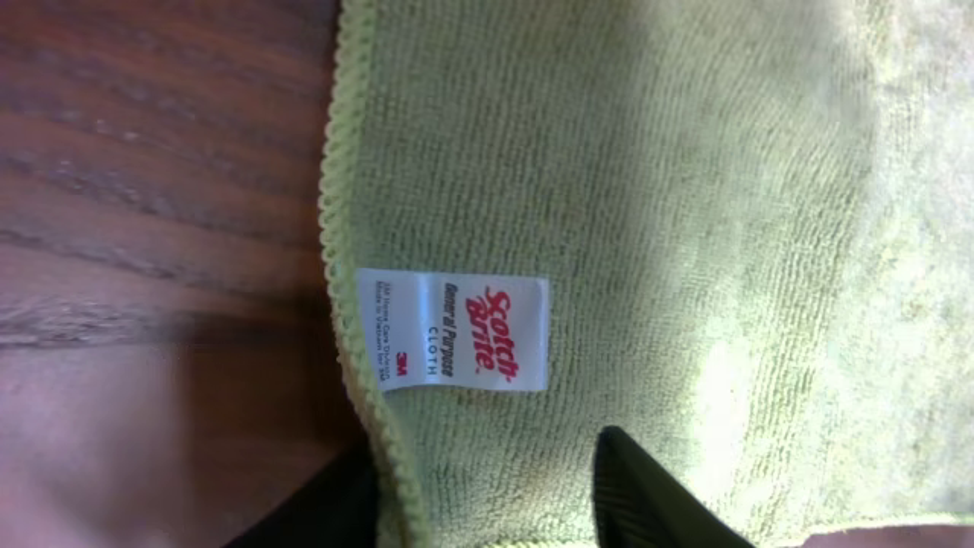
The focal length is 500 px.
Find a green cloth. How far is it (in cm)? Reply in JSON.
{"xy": [694, 157], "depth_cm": 11.0}
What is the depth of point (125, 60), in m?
0.072
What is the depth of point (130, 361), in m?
0.078
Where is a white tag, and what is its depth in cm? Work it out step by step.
Pixel: (454, 326)
Edge pixels: (364, 330), (547, 330)
Size in pixels = 547 − 364 = 183 px
True size ≈ 3.6 cm
Distance from the camera = focal length × true size ÷ size in pixels = 500 × 3.6 ÷ 183 = 9.8 cm
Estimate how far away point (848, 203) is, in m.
0.131
